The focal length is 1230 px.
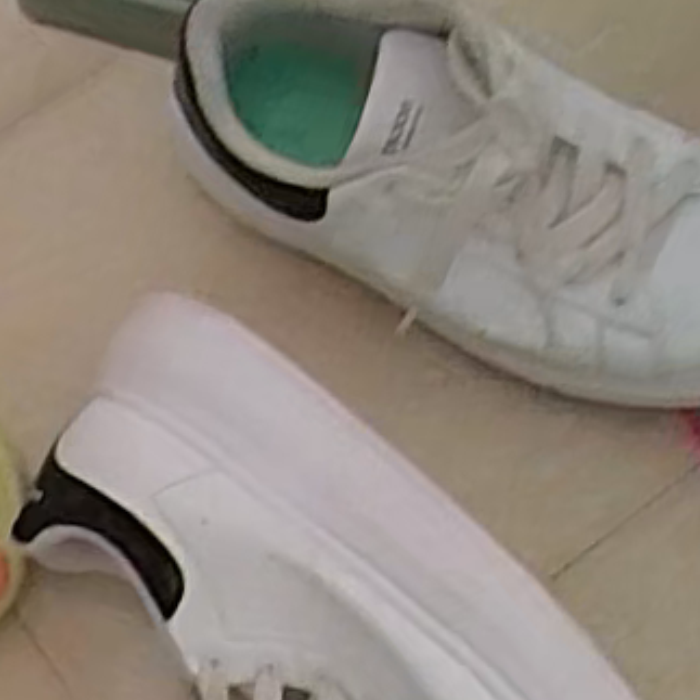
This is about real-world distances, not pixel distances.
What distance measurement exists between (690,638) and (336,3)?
0.897 feet

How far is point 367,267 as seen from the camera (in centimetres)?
48.2

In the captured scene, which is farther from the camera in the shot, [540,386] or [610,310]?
[540,386]

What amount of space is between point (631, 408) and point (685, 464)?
0.101 ft

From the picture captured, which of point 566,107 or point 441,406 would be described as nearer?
point 566,107

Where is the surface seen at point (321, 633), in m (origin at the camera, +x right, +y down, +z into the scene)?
(-0.009, 0.092, 0.392)

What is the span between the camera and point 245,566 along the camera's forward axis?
0.396 meters

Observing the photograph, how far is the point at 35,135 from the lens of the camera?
558 mm

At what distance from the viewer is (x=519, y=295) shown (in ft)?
1.512

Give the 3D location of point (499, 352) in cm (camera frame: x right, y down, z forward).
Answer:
(5.7, 0.1, 48.4)

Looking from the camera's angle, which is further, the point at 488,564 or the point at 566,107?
the point at 566,107

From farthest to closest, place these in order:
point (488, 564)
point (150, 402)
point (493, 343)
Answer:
point (493, 343)
point (150, 402)
point (488, 564)

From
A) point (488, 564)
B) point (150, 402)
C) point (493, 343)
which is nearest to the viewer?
point (488, 564)

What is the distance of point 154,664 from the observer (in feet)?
1.466

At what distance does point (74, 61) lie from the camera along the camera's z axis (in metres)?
0.568

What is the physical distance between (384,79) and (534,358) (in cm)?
12.0

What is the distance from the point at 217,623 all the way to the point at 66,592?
0.269ft

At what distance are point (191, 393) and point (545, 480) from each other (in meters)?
0.161

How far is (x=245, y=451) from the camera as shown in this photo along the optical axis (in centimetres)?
41.0

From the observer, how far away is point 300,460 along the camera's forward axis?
403 millimetres

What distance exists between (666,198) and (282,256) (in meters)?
0.156

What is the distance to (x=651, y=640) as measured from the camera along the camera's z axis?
0.478 meters

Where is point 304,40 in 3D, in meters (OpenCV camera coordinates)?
(-0.018, -0.115, 0.478)
